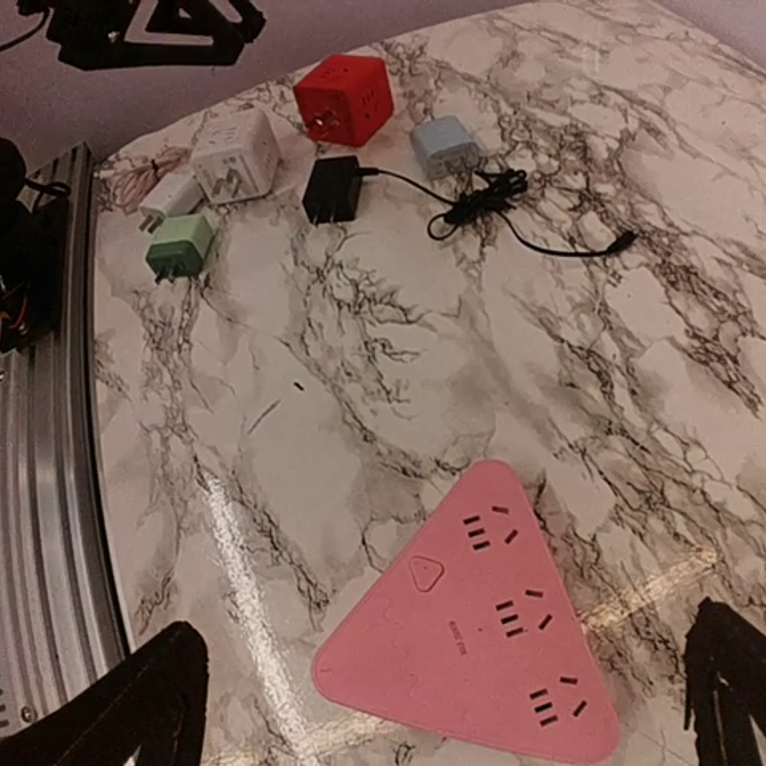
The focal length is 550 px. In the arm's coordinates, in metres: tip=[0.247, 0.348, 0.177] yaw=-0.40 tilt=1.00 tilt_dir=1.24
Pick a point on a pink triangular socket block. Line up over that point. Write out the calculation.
Pink triangular socket block: pixel (463, 647)
Spot straight below the gripper: (475, 668)
Offset right in the picture: about -0.004 m
Offset up in the picture: about 0.010 m
Picture right, in the arm's axes = (cos(yaw), sin(yaw)) = (cos(-0.40), sin(-0.40)) = (0.921, -0.389)
Picture up, in the arm's axes = (-sin(yaw), cos(yaw)) = (0.389, 0.921)
Move = offset right * picture right + offset up * picture up = -0.004 * (0.921, -0.389) + 0.010 * (0.389, 0.921) = (0.000, 0.011) m
Goal = tip + move = (0.247, 0.348) + (0.000, 0.011) = (0.247, 0.359) m
Distance to move = sqrt(0.000^2 + 0.011^2) = 0.011 m
Lined up before moving (within 0.02 m)? 0.011 < 0.02, so yes
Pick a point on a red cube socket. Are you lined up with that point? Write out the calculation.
Red cube socket: pixel (345, 102)
Spot straight below the gripper: (475, 668)
Offset right in the picture: about -0.081 m
Offset up in the picture: about 0.396 m
Picture right, in the arm's axes = (cos(yaw), sin(yaw)) = (cos(-0.40), sin(-0.40)) = (0.921, -0.389)
Picture up, in the arm's axes = (-sin(yaw), cos(yaw)) = (0.389, 0.921)
Move = offset right * picture right + offset up * picture up = -0.081 * (0.921, -0.389) + 0.396 * (0.389, 0.921) = (0.079, 0.396) m
Goal = tip + move = (0.247, 0.348) + (0.079, 0.396) = (0.326, 0.744) m
Distance to move = sqrt(0.079^2 + 0.396^2) = 0.404 m
Lined up (within 0.02 m)? 0.404 >= 0.02, so no
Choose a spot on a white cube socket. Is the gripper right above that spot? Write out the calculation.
White cube socket: pixel (235, 155)
Spot straight below the gripper: (475, 668)
Offset right in the picture: about -0.166 m
Offset up in the picture: about 0.346 m
Picture right, in the arm's axes = (cos(yaw), sin(yaw)) = (cos(-0.40), sin(-0.40)) = (0.921, -0.389)
Picture up, in the arm's axes = (-sin(yaw), cos(yaw)) = (0.389, 0.921)
Move = offset right * picture right + offset up * picture up = -0.166 * (0.921, -0.389) + 0.346 * (0.389, 0.921) = (-0.018, 0.383) m
Goal = tip + move = (0.247, 0.348) + (-0.018, 0.383) = (0.229, 0.731) m
Distance to move = sqrt((-0.018)^2 + 0.383^2) = 0.383 m
Lined up (within 0.02 m)? 0.383 >= 0.02, so no
